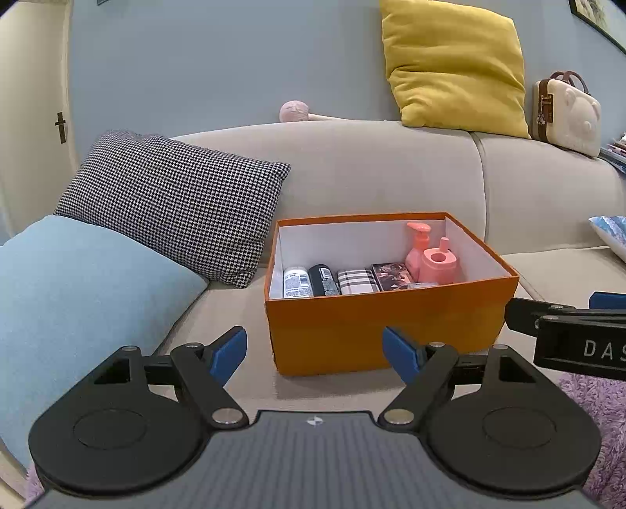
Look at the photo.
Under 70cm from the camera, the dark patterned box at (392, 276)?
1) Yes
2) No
1

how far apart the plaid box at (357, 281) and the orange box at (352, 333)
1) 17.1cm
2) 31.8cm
1

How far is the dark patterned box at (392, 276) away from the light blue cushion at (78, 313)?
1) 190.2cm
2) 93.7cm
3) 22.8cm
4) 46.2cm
4

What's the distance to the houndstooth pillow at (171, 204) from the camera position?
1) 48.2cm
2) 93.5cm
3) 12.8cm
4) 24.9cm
1

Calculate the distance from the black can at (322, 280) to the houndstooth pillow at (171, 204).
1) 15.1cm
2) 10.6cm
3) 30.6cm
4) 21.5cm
3

